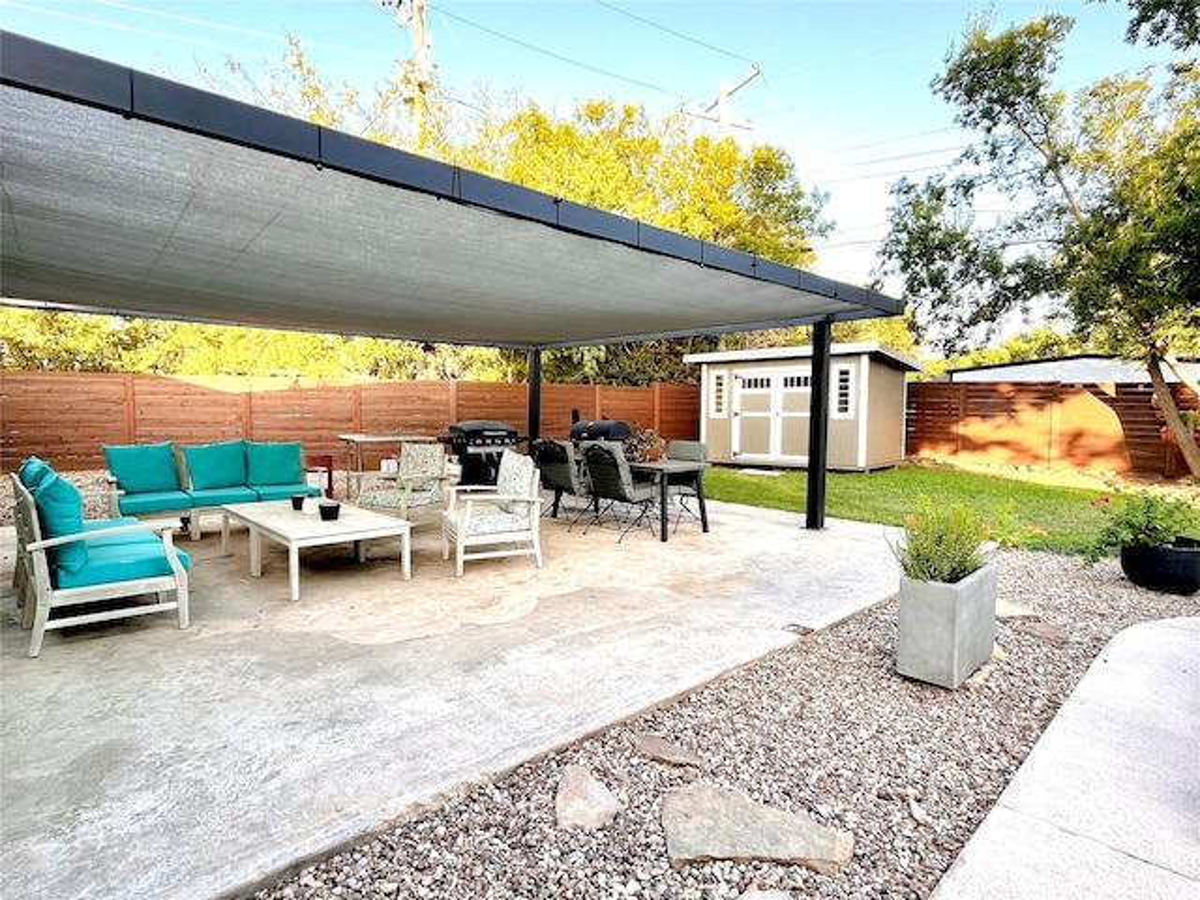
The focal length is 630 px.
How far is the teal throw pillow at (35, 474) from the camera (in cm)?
385.4
